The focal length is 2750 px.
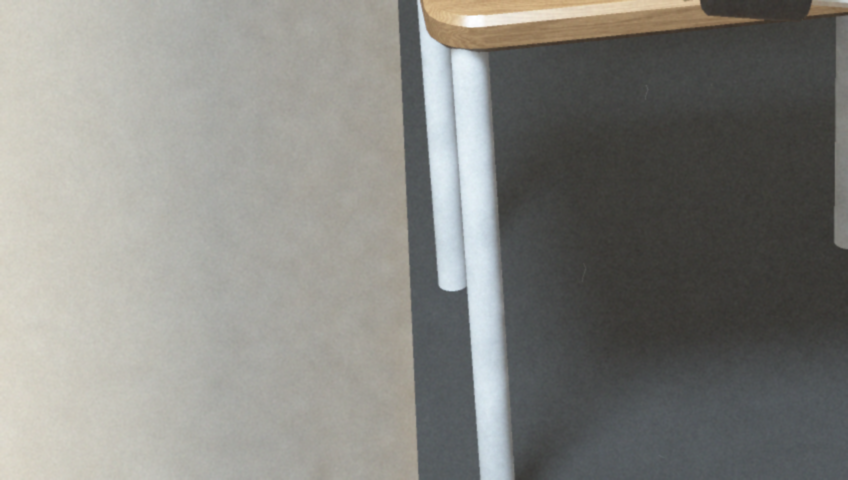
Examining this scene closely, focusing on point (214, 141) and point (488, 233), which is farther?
point (488, 233)

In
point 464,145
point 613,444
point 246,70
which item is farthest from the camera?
point 613,444

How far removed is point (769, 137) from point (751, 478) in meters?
0.608

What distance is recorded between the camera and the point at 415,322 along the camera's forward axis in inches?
100.22

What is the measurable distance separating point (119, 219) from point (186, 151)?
14mm

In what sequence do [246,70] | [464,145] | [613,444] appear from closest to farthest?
1. [246,70]
2. [464,145]
3. [613,444]

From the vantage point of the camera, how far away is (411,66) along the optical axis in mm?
3013

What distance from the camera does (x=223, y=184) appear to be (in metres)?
0.389

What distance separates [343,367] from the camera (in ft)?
1.358

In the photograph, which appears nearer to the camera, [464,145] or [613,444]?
[464,145]

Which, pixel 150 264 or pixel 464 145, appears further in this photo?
pixel 464 145

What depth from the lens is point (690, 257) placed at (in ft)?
8.578

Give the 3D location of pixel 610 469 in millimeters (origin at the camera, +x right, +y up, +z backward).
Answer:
(157, -194, -2318)

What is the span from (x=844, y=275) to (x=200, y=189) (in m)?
2.219

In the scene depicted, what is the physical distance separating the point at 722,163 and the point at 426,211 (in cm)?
30.6

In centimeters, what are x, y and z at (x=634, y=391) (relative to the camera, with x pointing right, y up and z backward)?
(18.5, -13.3, -242.0)

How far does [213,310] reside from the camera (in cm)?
39.7

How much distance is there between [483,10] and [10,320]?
1.654 m

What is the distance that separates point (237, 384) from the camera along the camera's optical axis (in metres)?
0.403

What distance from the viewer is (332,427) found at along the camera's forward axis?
416 mm

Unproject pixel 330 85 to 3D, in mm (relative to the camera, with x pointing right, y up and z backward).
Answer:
(-13, 22, -394)

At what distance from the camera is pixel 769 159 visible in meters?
2.773
